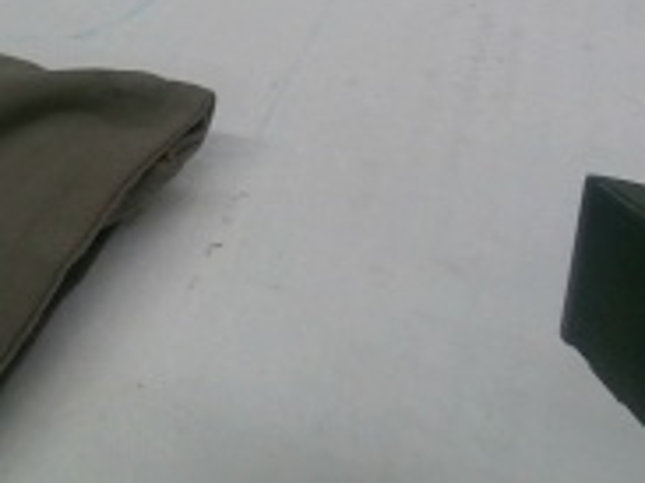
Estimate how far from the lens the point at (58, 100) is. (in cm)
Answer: 20.5 cm
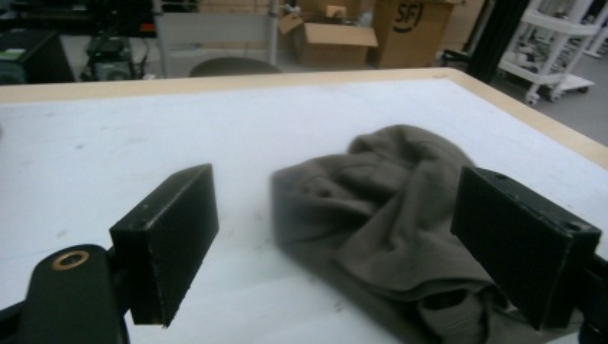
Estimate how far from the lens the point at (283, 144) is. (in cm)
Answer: 30.9 cm
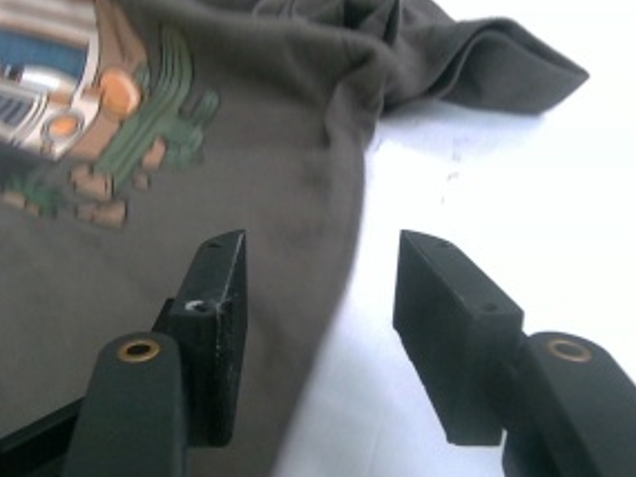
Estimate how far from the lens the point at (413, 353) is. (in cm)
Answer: 10.1 cm
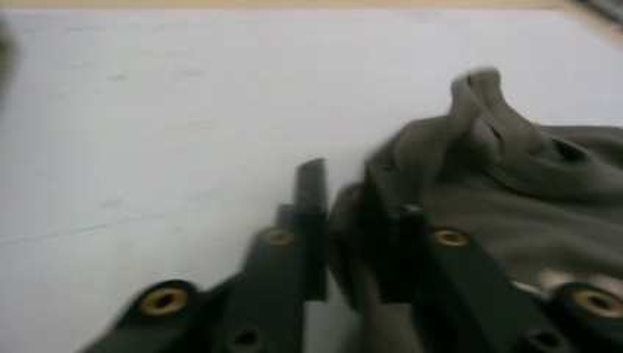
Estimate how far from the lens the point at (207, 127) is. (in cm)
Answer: 19.6 cm
